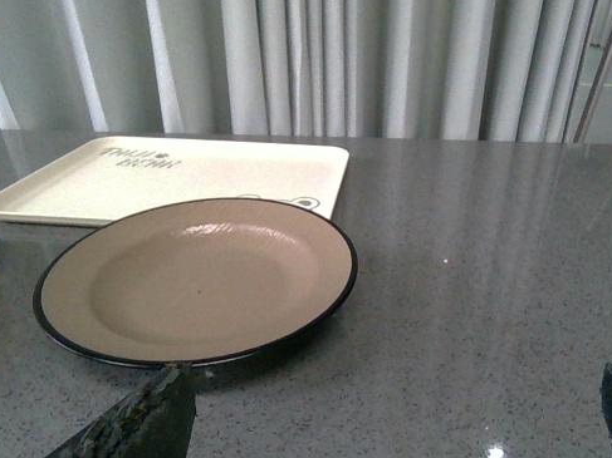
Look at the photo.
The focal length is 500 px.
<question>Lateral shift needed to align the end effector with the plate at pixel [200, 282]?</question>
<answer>Left by 12.6 centimeters</answer>
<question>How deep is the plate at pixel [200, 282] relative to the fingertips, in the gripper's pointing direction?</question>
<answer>Approx. 26.2 centimeters</answer>
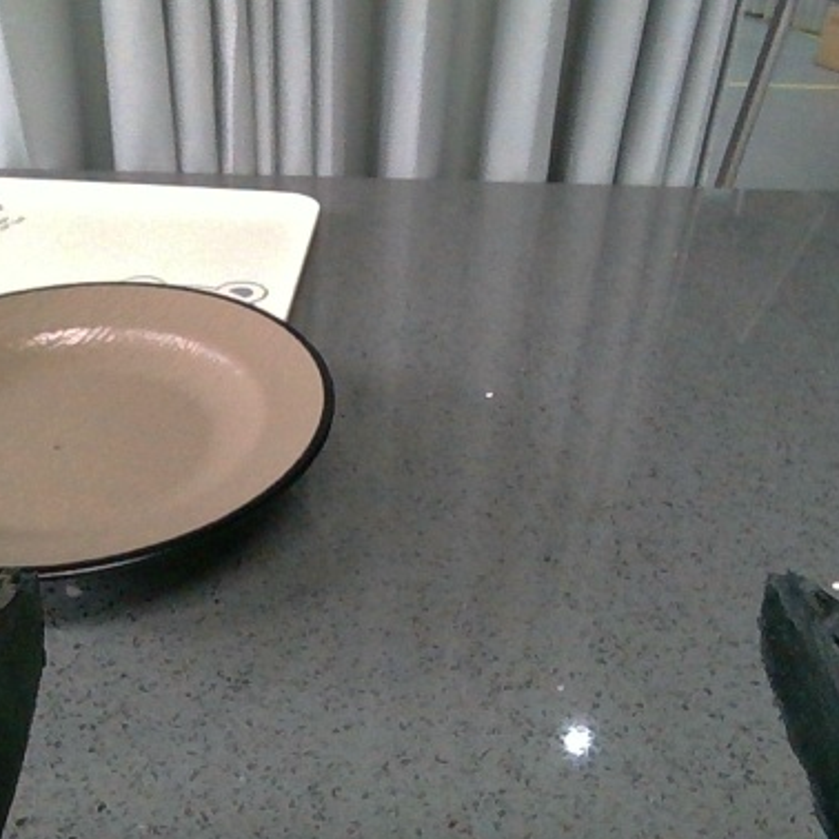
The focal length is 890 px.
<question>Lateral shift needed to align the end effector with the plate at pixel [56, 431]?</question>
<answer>Left by 12.5 centimeters</answer>
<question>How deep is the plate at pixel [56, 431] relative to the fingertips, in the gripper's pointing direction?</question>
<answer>Approx. 26.4 centimeters</answer>
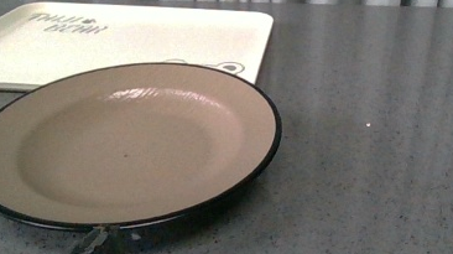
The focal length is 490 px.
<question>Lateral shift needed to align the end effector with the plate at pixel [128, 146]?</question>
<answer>Left by 12.6 centimeters</answer>
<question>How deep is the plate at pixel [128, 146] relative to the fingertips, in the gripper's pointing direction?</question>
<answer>Approx. 26.2 centimeters</answer>
